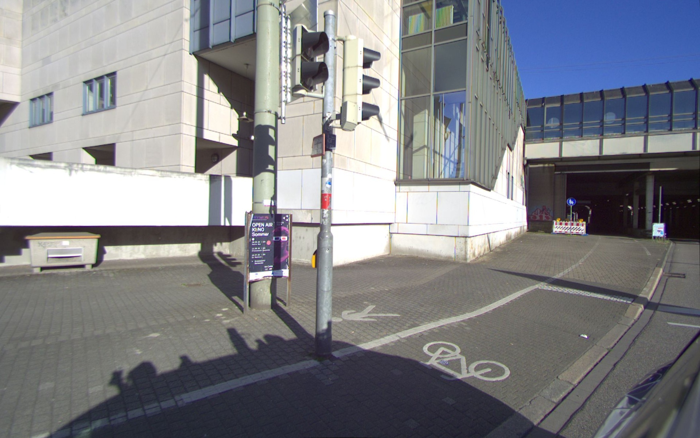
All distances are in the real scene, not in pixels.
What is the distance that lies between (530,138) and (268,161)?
27007 mm

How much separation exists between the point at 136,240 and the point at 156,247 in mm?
498

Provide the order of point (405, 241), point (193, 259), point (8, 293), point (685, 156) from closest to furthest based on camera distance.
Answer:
1. point (8, 293)
2. point (193, 259)
3. point (405, 241)
4. point (685, 156)

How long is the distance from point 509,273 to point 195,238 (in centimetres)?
823

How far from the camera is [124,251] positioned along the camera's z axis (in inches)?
355

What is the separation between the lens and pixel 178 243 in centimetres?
977

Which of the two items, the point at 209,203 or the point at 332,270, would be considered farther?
the point at 209,203

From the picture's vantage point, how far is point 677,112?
22.9m

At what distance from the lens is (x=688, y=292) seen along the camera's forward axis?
7.78m

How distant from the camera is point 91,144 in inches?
566

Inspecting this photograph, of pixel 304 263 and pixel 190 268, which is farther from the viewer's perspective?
pixel 304 263

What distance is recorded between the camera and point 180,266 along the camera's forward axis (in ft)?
27.2

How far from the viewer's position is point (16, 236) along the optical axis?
781 centimetres

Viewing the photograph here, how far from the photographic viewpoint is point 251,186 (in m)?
9.52

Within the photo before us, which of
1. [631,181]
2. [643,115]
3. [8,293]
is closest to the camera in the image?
[8,293]

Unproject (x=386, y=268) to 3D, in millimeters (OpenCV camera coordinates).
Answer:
(959, 1211, 8435)

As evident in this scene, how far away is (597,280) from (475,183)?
4.11 m

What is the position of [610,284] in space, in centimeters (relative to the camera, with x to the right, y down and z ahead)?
(590, 149, 806)

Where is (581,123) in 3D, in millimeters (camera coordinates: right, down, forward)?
(17881, -6678, 27427)

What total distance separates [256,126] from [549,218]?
112 ft

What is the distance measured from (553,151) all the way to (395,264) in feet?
74.1

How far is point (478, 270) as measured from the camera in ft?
29.1
